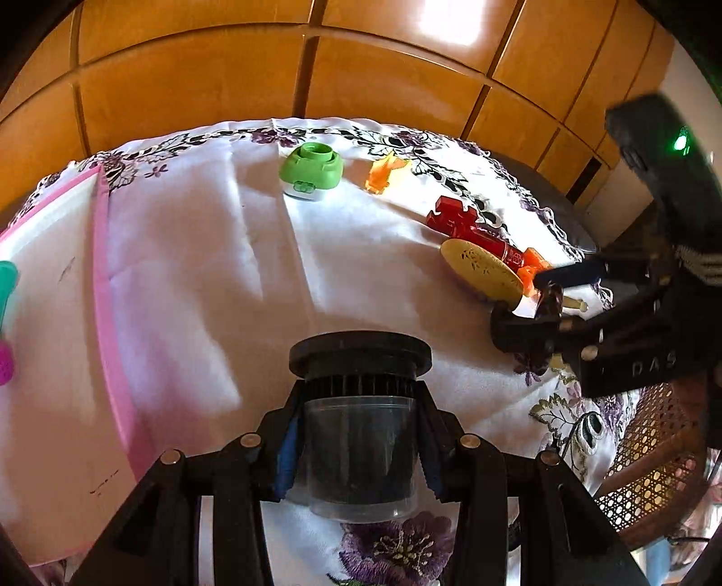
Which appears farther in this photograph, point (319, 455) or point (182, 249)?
point (182, 249)

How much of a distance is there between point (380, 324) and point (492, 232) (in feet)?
0.618

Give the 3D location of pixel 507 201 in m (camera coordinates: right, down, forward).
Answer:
(0.208, -0.160, 0.325)

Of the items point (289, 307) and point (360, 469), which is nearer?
point (360, 469)

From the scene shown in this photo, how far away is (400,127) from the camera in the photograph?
385 mm

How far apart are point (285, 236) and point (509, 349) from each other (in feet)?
0.522

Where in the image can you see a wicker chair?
(654, 460)

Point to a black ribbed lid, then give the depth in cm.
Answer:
(359, 361), 9.3 cm

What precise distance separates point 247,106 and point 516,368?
1.598 feet

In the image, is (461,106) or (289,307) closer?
(289,307)

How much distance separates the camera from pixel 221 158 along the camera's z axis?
226mm

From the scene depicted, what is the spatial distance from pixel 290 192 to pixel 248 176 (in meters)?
0.053

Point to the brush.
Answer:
(482, 268)

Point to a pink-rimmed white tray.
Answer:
[108, 316]

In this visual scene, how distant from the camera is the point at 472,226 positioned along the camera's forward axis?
213mm

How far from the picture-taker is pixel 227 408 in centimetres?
11.1

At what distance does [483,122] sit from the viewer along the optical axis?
483mm

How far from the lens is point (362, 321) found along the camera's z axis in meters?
0.158

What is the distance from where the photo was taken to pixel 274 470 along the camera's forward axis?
0.213 feet

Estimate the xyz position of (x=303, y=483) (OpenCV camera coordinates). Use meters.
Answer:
(-0.023, 0.070, 0.099)

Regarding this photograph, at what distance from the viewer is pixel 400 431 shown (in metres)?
0.086

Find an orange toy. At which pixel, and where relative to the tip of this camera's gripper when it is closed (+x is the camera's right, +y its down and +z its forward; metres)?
[385,174], offset (0.025, -0.167, 0.104)
